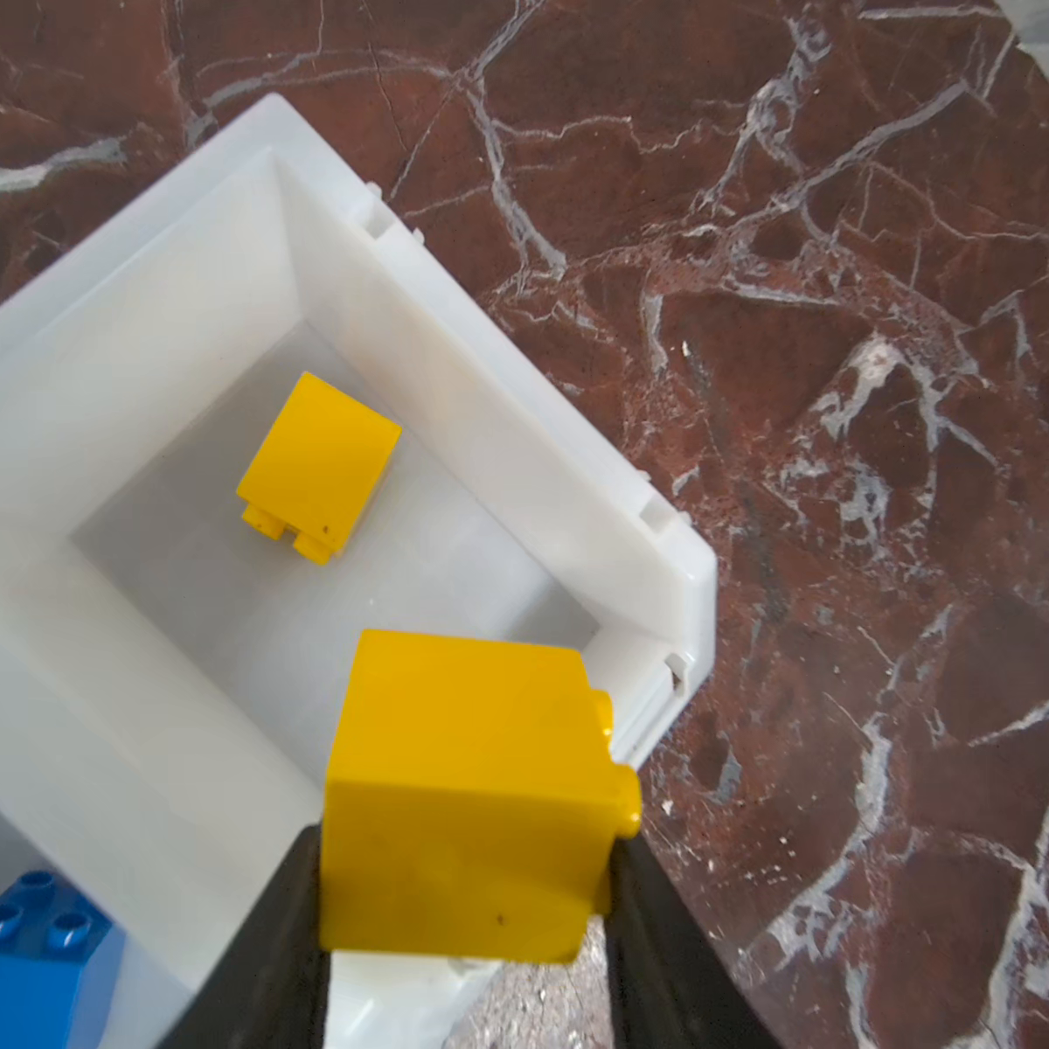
Q1. To carry the yellow brick at (478, 795) over to the blue brick at (24, 974), should the arm head toward the right side of the frame?
A1. No

Q2. If the blue brick at (24, 974) and the yellow brick at (478, 795) are sorted by x with reverse=True, which ends up last, the yellow brick at (478, 795) or the blue brick at (24, 974)?
A2. The blue brick

Q3. If someone viewed this photo upside down, would the yellow brick at (478, 795) look higher than the blue brick at (24, 974) to them?
A3. No

